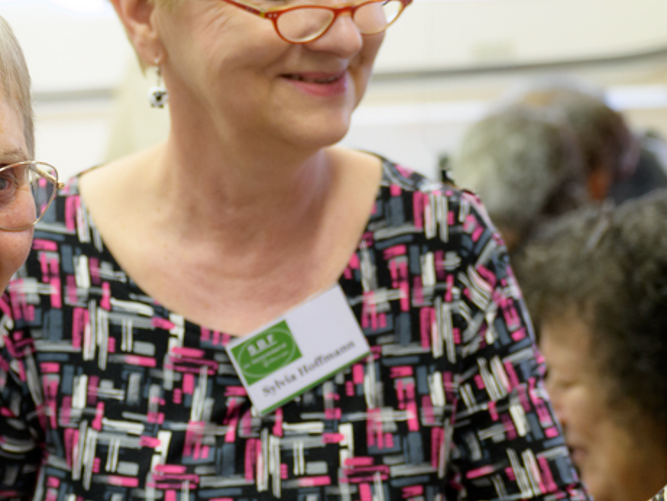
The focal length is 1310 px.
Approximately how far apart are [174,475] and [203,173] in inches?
12.7

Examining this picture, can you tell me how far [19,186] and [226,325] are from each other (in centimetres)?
38

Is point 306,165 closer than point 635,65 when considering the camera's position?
Yes

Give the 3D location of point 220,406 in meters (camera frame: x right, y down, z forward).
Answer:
(-0.11, 0.16, 1.33)

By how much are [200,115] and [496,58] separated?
427 cm

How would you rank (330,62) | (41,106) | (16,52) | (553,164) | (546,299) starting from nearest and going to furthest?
1. (16,52)
2. (330,62)
3. (546,299)
4. (553,164)
5. (41,106)

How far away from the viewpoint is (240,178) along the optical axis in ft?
4.54

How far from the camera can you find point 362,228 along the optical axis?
1.40 metres

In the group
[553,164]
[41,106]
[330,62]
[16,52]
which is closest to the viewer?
[16,52]

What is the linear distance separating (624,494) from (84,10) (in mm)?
3979

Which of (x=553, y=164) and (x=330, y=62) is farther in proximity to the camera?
(x=553, y=164)

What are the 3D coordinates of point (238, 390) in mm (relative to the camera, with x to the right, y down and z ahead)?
(-97, 142, 1330)

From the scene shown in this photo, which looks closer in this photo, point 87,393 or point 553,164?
point 87,393

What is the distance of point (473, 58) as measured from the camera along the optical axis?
550 cm

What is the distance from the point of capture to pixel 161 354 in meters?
1.34

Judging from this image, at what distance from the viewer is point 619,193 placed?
406 cm

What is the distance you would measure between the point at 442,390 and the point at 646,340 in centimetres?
42

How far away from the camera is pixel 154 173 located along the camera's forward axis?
1.45m

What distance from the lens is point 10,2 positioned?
5.12 metres

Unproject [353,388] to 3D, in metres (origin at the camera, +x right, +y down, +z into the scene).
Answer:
(0.02, 0.14, 1.34)

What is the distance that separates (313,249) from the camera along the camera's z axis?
55.4 inches

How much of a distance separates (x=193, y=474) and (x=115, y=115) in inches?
53.1

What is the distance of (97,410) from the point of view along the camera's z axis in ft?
4.37
